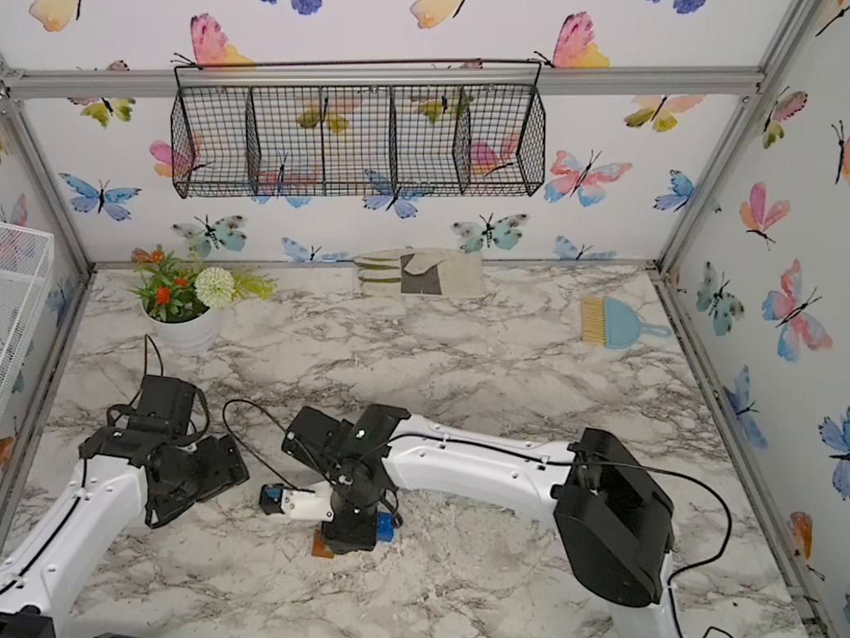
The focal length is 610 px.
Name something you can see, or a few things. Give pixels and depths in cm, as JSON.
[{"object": "beige folded cloth stack", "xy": [455, 272], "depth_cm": 122.6}]
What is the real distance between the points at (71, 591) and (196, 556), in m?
0.417
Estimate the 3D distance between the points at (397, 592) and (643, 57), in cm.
87.8
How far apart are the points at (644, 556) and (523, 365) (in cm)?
59.8
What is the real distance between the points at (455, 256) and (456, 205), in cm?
11.5
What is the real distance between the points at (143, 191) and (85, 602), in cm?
69.8
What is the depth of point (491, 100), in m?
0.959
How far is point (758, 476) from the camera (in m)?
1.000
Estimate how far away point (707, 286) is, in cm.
115.3
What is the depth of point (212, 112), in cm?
97.7
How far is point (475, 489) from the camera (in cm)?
56.4
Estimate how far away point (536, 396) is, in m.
1.050
